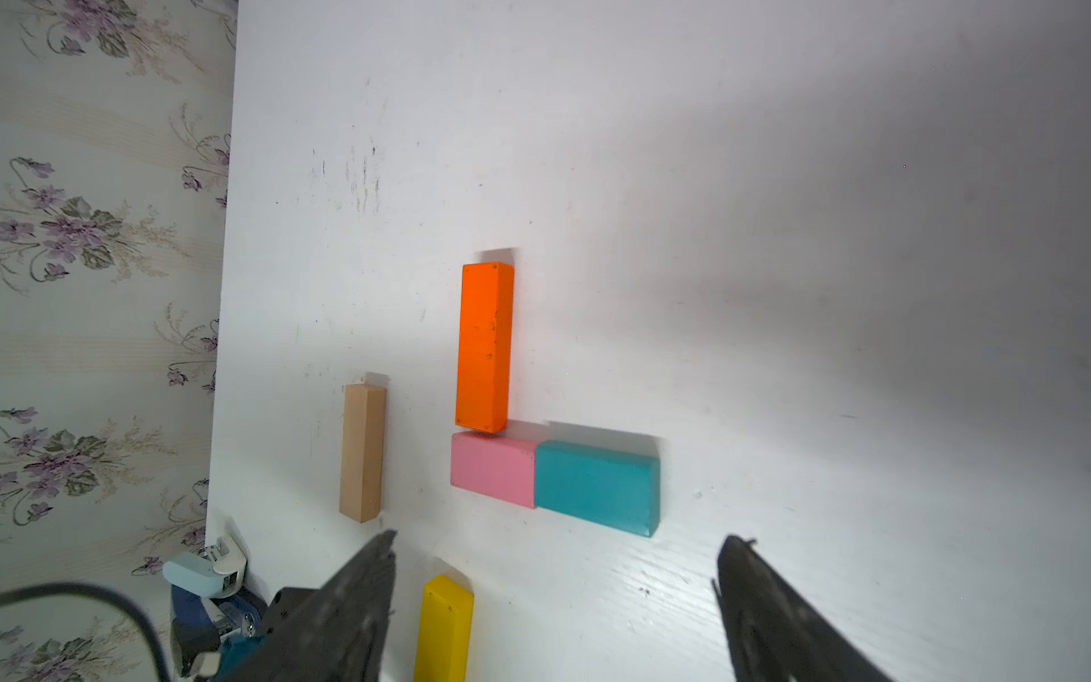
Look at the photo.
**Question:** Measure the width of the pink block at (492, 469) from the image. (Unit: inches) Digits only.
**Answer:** 1.2

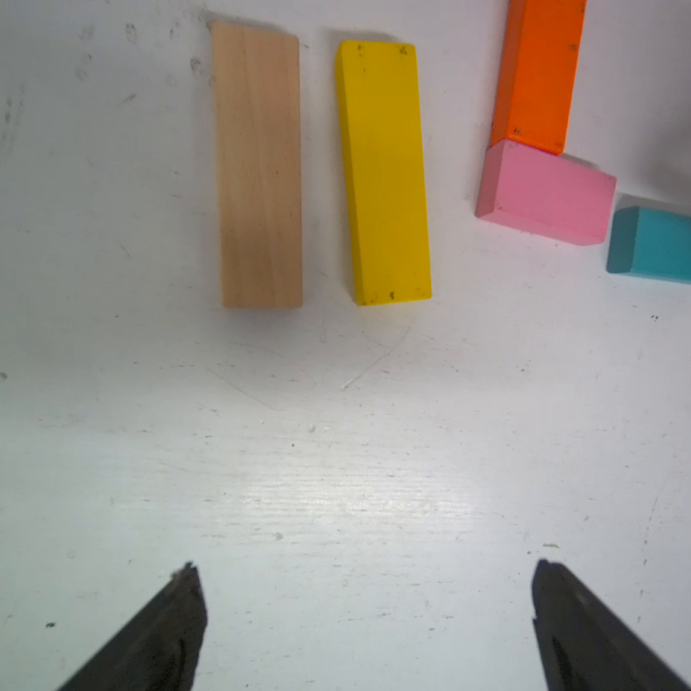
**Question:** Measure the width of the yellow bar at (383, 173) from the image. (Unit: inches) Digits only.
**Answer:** 1.2

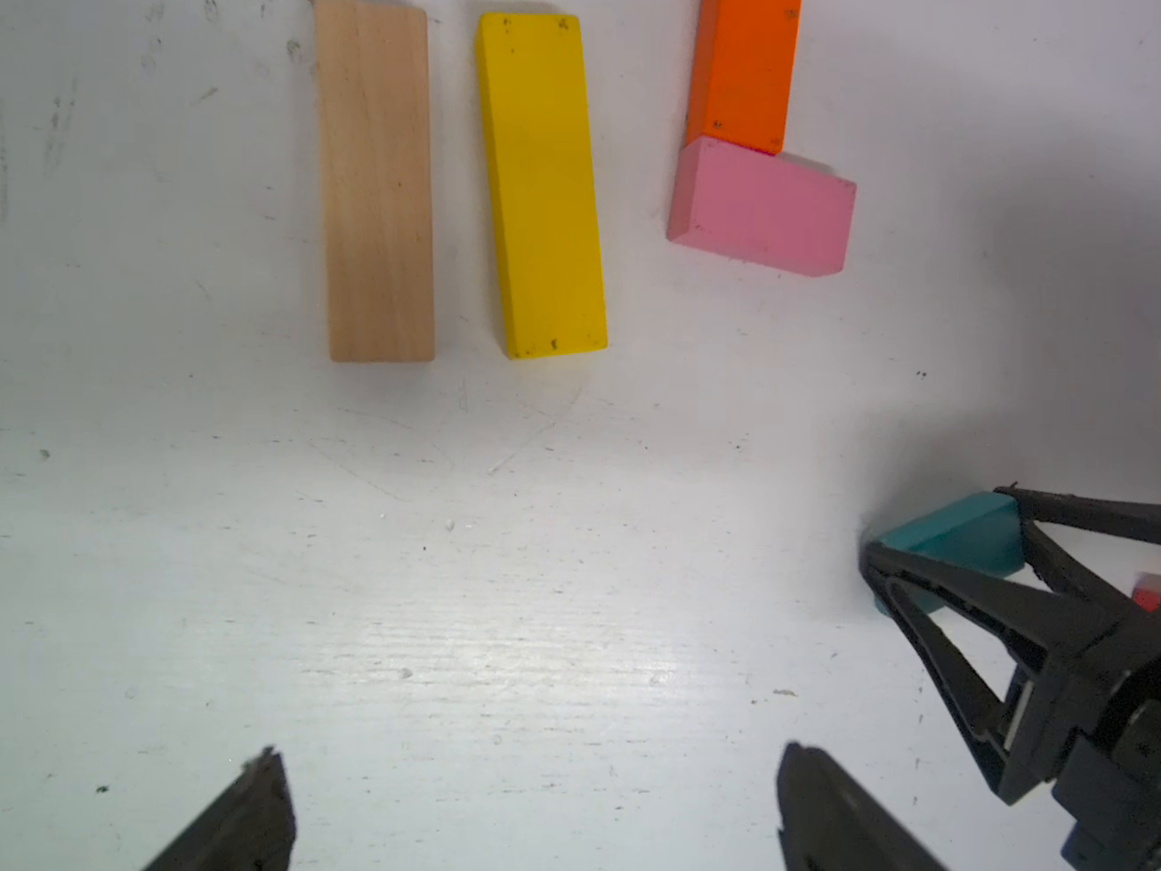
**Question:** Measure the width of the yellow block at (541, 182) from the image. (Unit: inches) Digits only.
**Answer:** 1.2

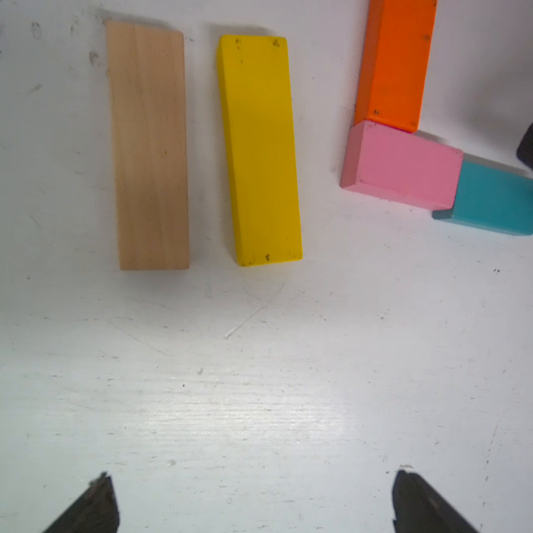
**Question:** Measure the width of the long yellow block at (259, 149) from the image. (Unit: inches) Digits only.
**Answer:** 1.2

